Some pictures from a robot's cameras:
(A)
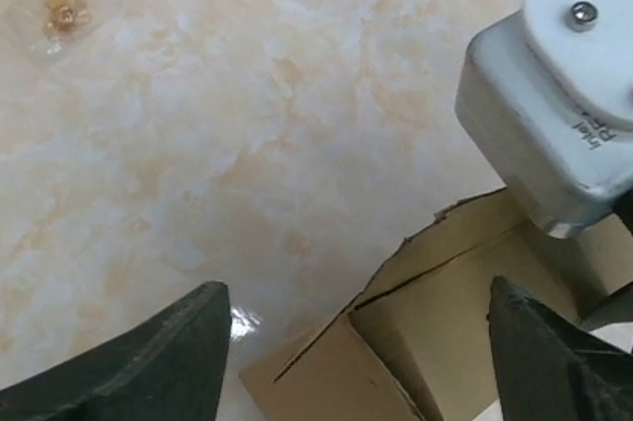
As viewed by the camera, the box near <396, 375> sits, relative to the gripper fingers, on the right.
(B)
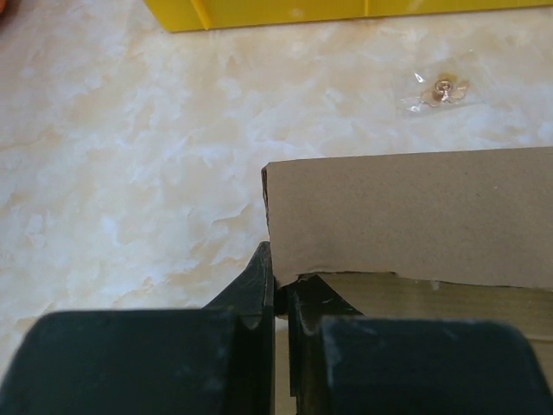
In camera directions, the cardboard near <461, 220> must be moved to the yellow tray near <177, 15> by 144 mm left, 157 mm up and 151 mm forward.
